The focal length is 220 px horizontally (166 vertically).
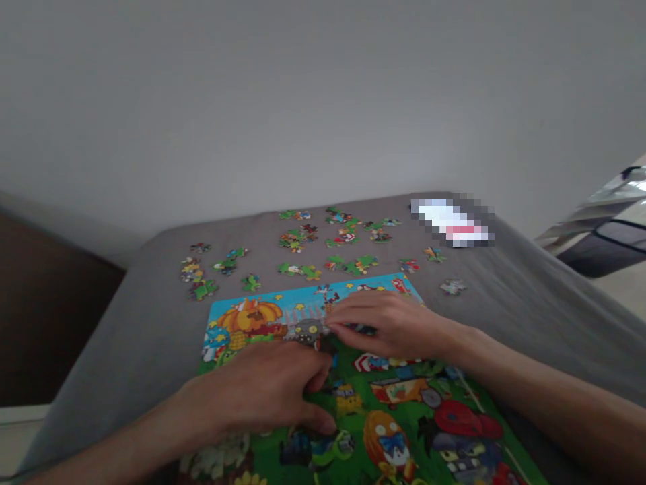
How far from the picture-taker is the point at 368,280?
33.4 centimetres

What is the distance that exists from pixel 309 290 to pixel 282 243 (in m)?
0.131

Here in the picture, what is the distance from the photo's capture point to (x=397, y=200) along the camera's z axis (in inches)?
19.12

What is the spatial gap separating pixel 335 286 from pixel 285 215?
0.240 meters

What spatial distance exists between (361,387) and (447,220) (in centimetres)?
38.8

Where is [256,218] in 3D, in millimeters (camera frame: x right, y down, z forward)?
(-142, -68, 463)

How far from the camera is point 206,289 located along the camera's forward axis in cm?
33.4

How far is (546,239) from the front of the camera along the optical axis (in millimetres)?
1146

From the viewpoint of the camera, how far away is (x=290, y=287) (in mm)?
332

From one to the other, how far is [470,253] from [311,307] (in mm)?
282

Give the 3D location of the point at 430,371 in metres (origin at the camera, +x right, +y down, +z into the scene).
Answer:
(0.116, 0.186, 0.234)

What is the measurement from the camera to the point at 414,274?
33.8 cm

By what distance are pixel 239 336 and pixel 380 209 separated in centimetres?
39.3

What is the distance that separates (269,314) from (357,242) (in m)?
0.215

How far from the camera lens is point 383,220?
44.0 centimetres

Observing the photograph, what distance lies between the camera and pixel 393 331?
0.632 ft

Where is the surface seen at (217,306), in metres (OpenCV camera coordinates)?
(-0.154, 0.124, 0.310)

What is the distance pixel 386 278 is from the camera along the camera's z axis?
334mm
